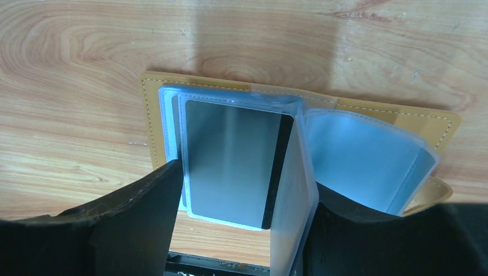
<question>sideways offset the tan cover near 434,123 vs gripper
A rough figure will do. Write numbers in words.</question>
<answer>Right: ten centimetres.</answer>
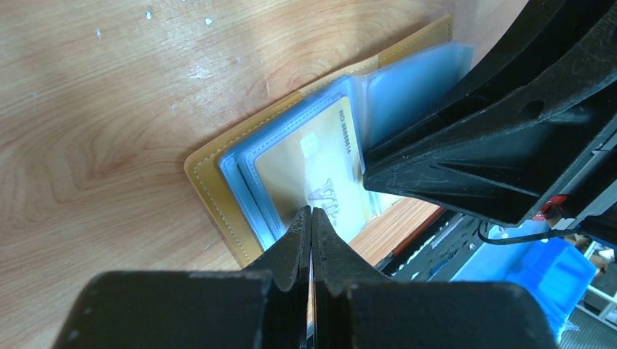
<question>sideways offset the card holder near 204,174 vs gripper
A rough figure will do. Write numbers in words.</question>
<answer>Left: four centimetres.</answer>
